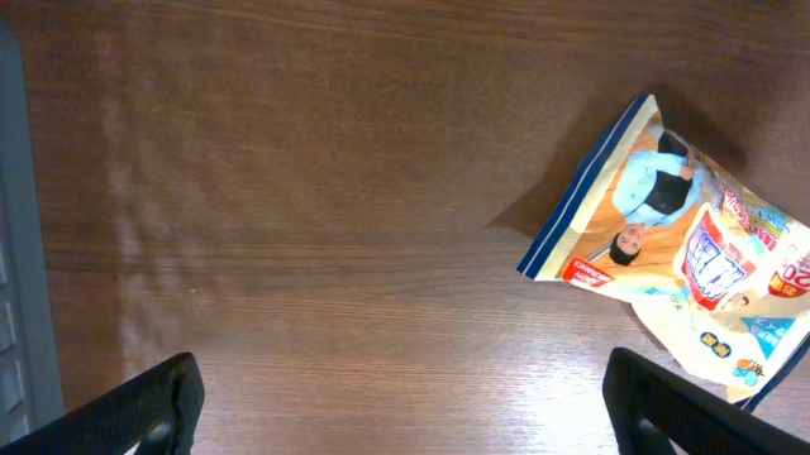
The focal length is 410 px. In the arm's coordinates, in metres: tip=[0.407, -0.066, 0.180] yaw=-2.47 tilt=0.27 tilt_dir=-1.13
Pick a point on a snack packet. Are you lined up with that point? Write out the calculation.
Snack packet: pixel (662, 238)
Going straight down, the gripper lands at: (389, 224)
Gap right in the picture ≈ 0.173 m
Gap up in the picture ≈ -0.003 m
Picture right, in the arm's axes = (cos(yaw), sin(yaw)) = (cos(-2.47), sin(-2.47)) = (-0.783, -0.622)
Picture up, in the arm's axes = (-sin(yaw), cos(yaw)) = (0.622, -0.783)
Move = gap right · picture right + gap up · picture up = 0.173 · (-0.783, -0.622) + (-0.003) · (0.622, -0.783) = (-0.137, -0.105) m
Target = tip + move = (0.407, -0.066) + (-0.137, -0.105) = (0.270, -0.171) m
Length of the move = √((-0.137)² + (-0.105)²) = 0.173 m
Lined up (within 0.02 m)? 0.173 ≥ 0.02, so no
